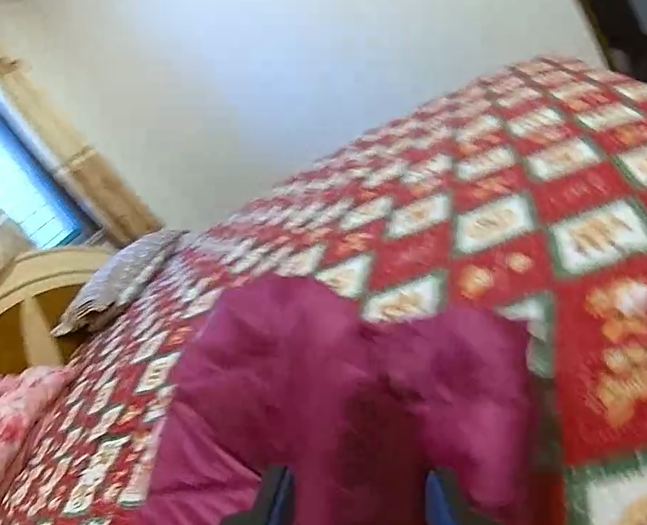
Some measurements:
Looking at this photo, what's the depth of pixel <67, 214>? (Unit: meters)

It's roughly 1.977 m from the lens.

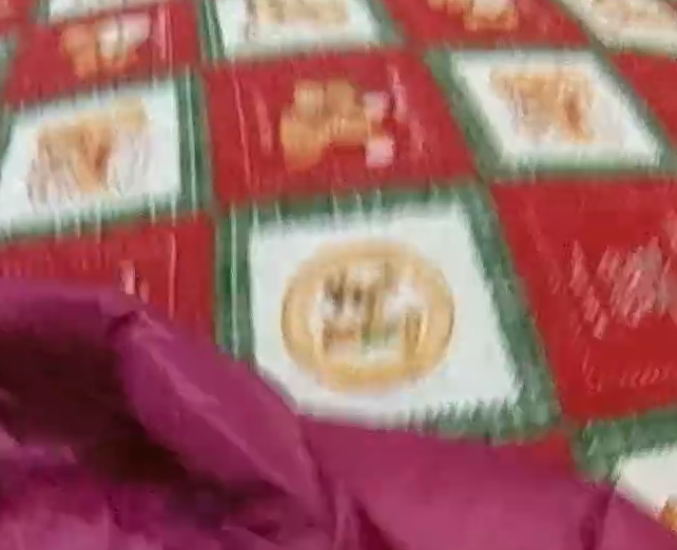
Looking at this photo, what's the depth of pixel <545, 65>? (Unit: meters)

It's roughly 0.274 m from the lens.

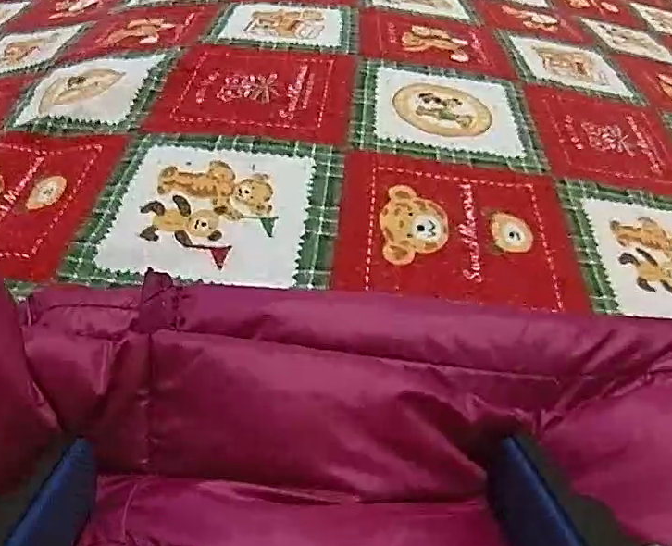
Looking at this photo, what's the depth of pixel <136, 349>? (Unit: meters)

It's roughly 0.103 m from the lens.

